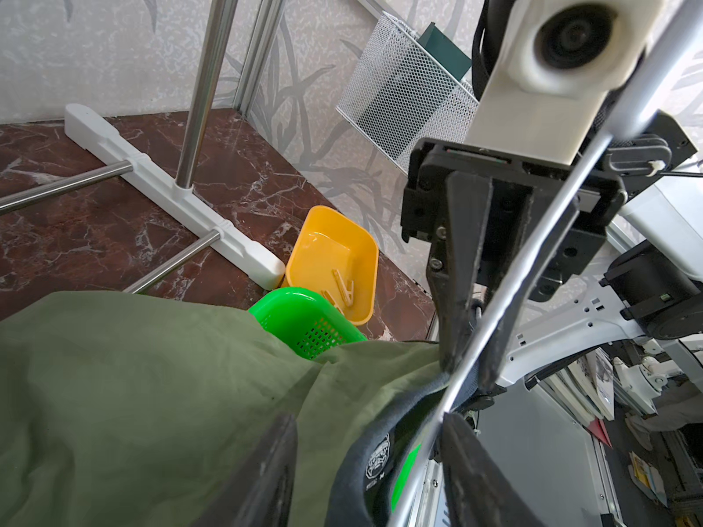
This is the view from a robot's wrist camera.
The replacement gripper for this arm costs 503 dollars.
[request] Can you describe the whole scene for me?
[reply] A robot arm with a black gripper is working beside a hanging rack, with a large piece of green clothing spread across the view. Behind it are colourful plastic containers on a dark reddish marbled surface, next to a wall with a pale leaf pattern. More robotic equipment and some clutter can be seen on the right.
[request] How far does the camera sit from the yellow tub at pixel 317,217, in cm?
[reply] 61.7 cm
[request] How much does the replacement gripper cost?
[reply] 503 dollars
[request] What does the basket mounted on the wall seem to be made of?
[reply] White metal mesh
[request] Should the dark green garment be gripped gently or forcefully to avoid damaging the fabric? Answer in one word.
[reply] Gently
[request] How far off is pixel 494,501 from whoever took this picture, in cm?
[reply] 6.0 cm
